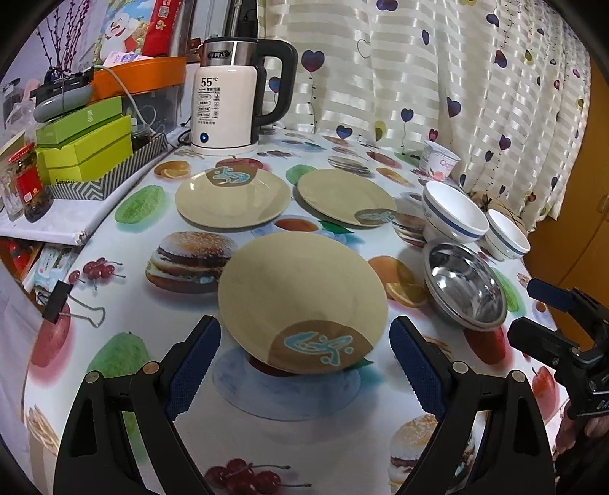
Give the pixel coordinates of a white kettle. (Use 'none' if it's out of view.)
(x=225, y=103)
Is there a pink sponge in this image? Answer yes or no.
no
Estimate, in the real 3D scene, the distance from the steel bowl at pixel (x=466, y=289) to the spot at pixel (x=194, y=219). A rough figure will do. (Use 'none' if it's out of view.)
Somewhere around 34 centimeters.
